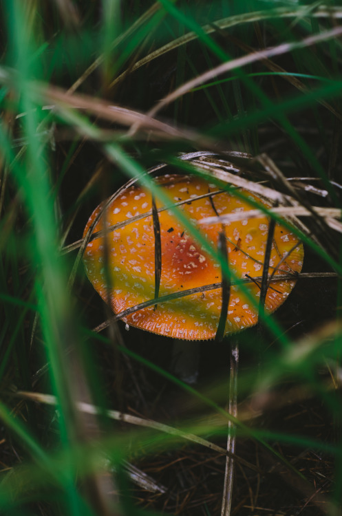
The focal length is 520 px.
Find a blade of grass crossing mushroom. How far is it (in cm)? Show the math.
Position in the image: (266, 272)
Endpoints: (259, 331), (276, 206)
Apparent span = √((276 - 259)² + (331 - 206)²) = 126 px
Real span ≈ 6.3 cm
Distance from the camera = focal length · real span / apparent span = 520 · 6.3 / 126 = 26.0 cm
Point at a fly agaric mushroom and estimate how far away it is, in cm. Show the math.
Position in the image: (186, 259)
Endpoints: (85, 249), (300, 270)
Apparent span = √((300 - 85)² + (270 - 249)²) = 216 px
Real span ≈ 13.3 cm
Distance from the camera = focal length · real span / apparent span = 520 · 13.3 / 216 = 32.0 cm
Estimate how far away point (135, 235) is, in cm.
33.0
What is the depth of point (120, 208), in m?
0.34
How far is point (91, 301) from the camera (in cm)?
40.1
